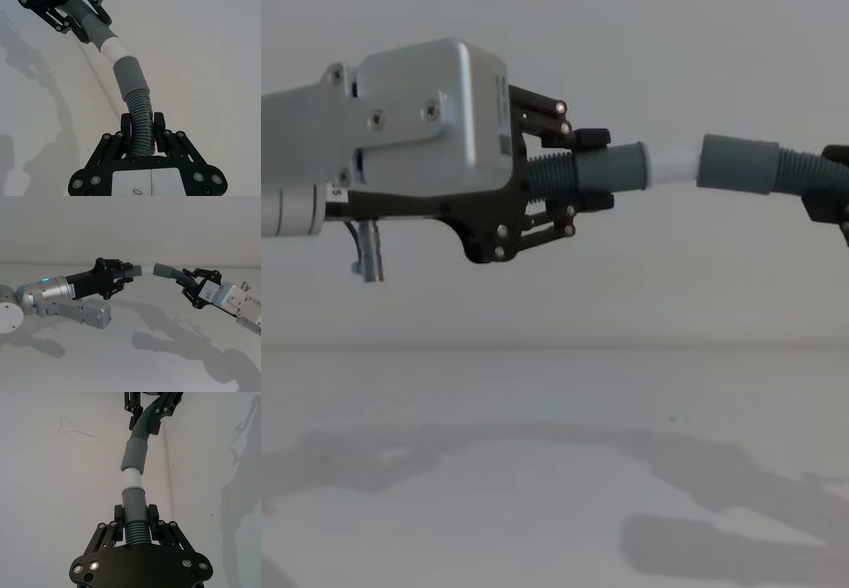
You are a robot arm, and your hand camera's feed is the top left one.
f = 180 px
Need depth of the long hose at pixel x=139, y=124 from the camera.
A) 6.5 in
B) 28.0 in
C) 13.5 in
A
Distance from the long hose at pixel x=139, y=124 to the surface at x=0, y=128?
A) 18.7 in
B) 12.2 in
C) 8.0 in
C
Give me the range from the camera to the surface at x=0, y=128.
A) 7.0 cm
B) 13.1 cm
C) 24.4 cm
C
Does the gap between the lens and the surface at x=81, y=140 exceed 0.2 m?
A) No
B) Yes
B
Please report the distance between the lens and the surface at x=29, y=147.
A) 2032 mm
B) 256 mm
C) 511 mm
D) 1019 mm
B
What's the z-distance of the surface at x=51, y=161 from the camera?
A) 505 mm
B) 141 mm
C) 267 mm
C
